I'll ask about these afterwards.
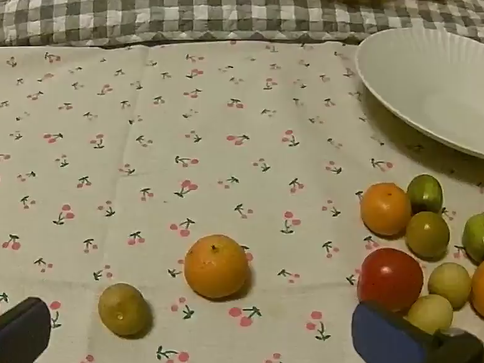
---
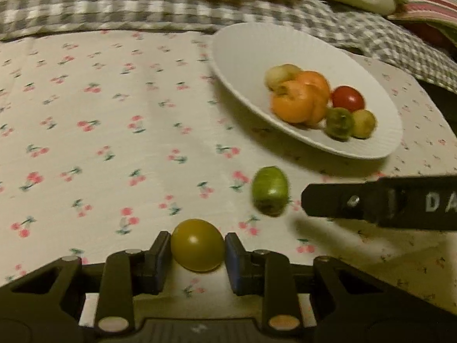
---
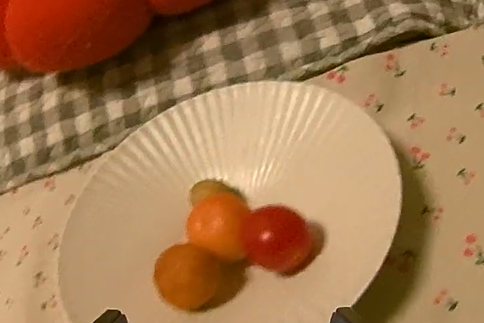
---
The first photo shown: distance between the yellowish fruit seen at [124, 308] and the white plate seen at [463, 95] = 37.5 centimeters
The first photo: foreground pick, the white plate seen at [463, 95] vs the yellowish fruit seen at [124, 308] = the yellowish fruit
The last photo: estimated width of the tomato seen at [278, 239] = 4.0 centimeters
